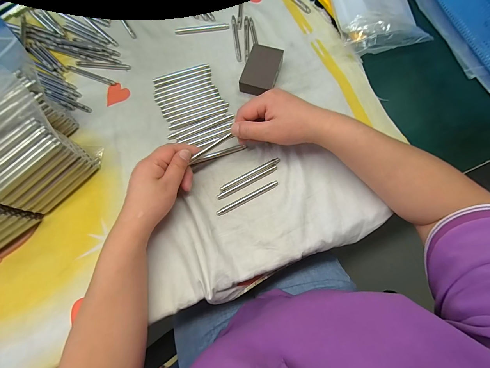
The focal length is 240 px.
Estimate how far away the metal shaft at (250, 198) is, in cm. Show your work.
Opposite edges: (217, 214), (278, 182)
Real size ≈ 9.6 cm
Size in the image = √((278 - 217)² + (214 - 182)²) = 69 px
Depth = focal length · real size / size in the image = 240 · 9.6 / 69 = 33.4 cm
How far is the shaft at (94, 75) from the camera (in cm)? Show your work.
Opposite edges: (66, 66), (115, 84)
Real size ≈ 8.6 cm
Size in the image = √((115 - 66)² + (84 - 66)²) = 52 px
Depth = focal length · real size / size in the image = 240 · 8.6 / 52 = 39.7 cm
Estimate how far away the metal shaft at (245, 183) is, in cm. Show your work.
Opposite edges: (216, 196), (276, 164)
Real size ≈ 9.6 cm
Size in the image = √((276 - 216)² + (196 - 164)²) = 68 px
Depth = focal length · real size / size in the image = 240 · 9.6 / 68 = 33.9 cm
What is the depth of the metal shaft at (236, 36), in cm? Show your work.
Opposite edges: (233, 15), (239, 62)
Real size ≈ 8.0 cm
Size in the image = √((239 - 233)² + (62 - 15)²) = 47 px
Depth = focal length · real size / size in the image = 240 · 8.0 / 47 = 40.9 cm
